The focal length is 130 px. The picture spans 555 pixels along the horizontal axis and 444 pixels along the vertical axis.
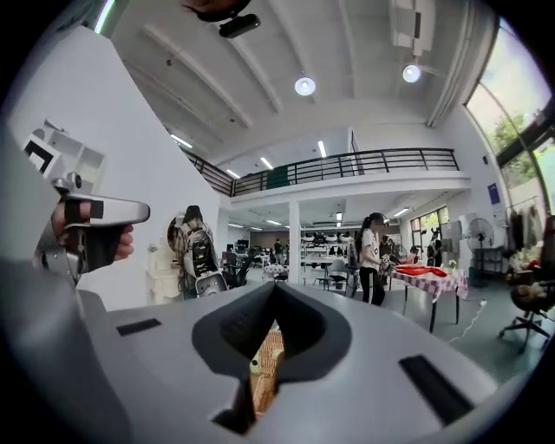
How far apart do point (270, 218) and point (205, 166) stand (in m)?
3.77

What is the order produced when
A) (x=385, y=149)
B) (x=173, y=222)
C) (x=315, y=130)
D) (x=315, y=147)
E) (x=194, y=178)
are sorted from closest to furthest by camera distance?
1. (x=173, y=222)
2. (x=194, y=178)
3. (x=385, y=149)
4. (x=315, y=130)
5. (x=315, y=147)

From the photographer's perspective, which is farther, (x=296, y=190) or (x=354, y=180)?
(x=296, y=190)

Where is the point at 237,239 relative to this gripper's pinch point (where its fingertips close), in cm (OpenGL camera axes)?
(-248.7, -115.5, -760.8)

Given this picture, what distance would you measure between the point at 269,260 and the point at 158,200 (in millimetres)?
6425

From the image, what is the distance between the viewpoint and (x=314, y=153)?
19.444 ft

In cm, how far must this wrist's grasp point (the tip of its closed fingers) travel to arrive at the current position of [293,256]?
350.3

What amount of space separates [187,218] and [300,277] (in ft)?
10.56

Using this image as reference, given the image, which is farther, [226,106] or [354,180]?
[226,106]

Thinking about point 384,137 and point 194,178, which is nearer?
point 194,178

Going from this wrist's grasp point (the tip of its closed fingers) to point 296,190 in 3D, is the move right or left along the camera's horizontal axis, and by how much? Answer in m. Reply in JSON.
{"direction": "right", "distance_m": 0.522}

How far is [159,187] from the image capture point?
1396mm

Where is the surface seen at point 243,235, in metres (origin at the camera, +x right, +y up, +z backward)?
(-2.207, -0.981, -8.082)

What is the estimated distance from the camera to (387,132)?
2.95 metres

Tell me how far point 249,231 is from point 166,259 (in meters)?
7.04

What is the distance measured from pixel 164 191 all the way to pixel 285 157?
6129 millimetres

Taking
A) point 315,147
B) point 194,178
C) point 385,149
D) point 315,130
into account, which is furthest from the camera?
point 315,147

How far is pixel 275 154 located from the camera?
6.34 meters

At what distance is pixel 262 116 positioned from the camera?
474.3 cm

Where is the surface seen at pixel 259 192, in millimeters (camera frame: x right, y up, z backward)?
(-601, 914, -4194)

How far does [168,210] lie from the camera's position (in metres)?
1.52

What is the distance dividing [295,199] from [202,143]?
6243mm

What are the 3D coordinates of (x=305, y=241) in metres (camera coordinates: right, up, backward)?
(0.769, -0.601, -3.570)

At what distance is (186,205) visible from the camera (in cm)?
178.4

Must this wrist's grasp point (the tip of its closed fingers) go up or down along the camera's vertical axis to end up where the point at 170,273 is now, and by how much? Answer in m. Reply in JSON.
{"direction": "down", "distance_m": 0.624}

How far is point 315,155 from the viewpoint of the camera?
20.049ft

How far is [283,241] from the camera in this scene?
749.3cm
